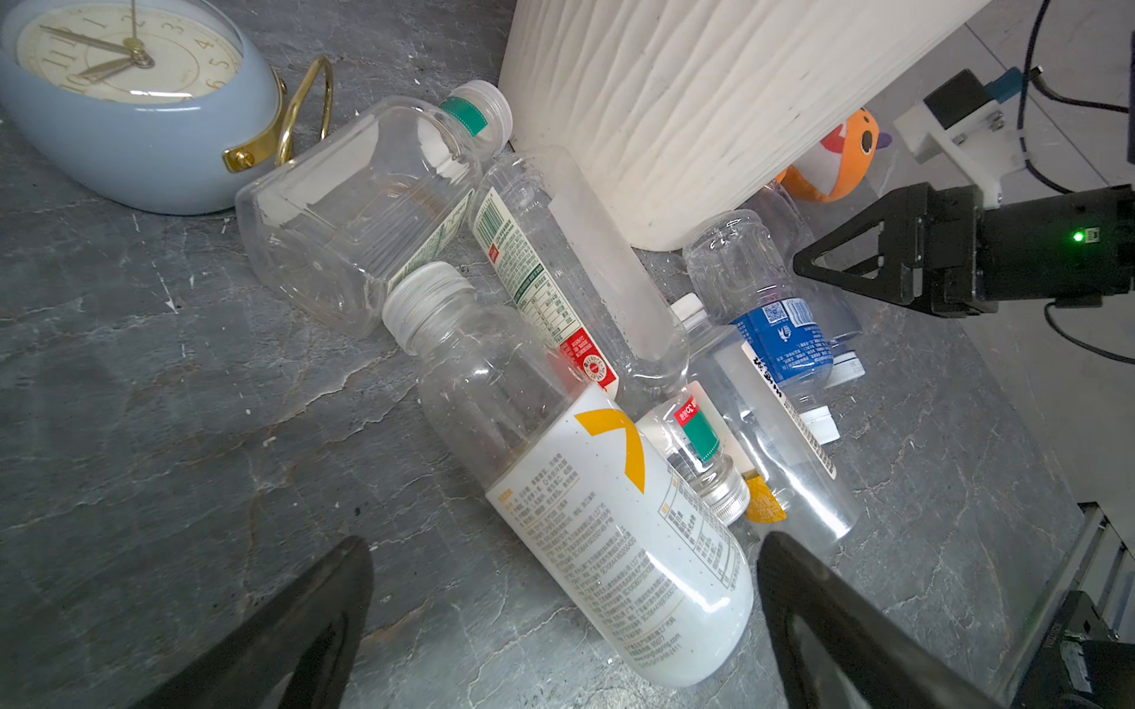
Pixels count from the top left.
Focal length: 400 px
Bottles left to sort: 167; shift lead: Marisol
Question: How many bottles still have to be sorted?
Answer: There are 167 bottles left to sort.

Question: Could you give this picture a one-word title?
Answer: Bottles

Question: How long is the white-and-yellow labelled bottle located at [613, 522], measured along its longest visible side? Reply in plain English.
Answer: The real-world length of the white-and-yellow labelled bottle located at [613, 522] comes to approximately 18.5 cm.

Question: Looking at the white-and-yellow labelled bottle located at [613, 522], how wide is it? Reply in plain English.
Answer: Width-wise, the white-and-yellow labelled bottle located at [613, 522] comes in at 6.1 cm.

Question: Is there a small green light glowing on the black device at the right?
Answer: Yes, a small green light is glowing on it.

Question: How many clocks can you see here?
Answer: Just one

